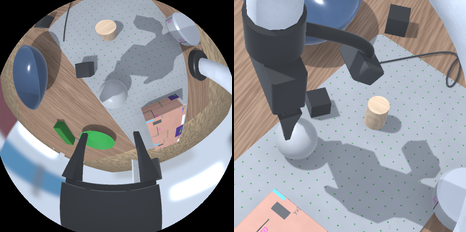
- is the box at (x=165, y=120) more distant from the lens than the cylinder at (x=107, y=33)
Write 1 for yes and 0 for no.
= 1
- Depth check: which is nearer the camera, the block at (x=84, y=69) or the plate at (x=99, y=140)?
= block
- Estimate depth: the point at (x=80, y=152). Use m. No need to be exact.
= 0.08
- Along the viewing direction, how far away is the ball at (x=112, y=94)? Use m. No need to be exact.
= 0.12
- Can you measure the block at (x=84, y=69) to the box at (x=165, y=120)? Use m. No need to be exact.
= 0.20
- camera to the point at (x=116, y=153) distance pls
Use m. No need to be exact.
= 0.40
